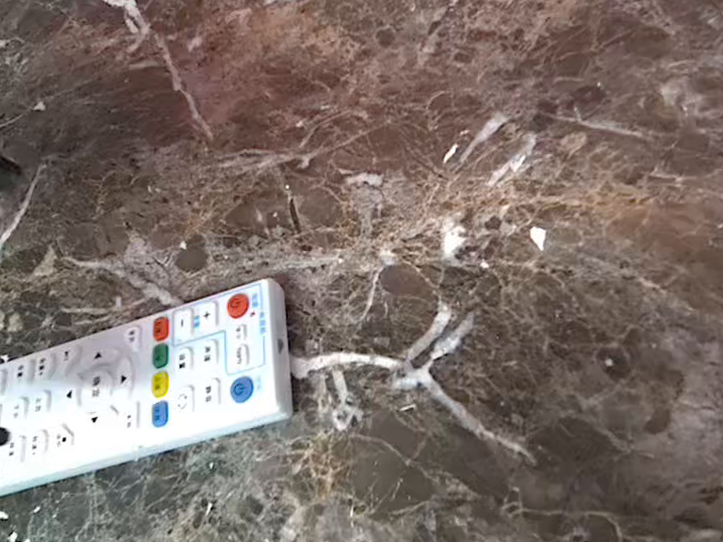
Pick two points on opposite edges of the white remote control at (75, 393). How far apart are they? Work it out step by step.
Physical span: about 5.1 cm
Edges: (62, 345), (96, 469)
Span in pixels = sqrt((96 - 62)^2 + (469 - 345)^2) = 129 px
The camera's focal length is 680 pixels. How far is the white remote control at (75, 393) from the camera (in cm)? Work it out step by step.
Distance = focal length * physical span / span in pixels = 680 * 5.1 / 129 = 26.9 cm
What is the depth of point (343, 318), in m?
0.251
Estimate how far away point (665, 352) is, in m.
0.204
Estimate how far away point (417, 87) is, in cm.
27.8
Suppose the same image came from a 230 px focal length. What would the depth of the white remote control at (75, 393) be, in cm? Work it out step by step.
Distance = focal length * physical span / span in pixels = 230 * 5.1 / 129 = 9.1 cm
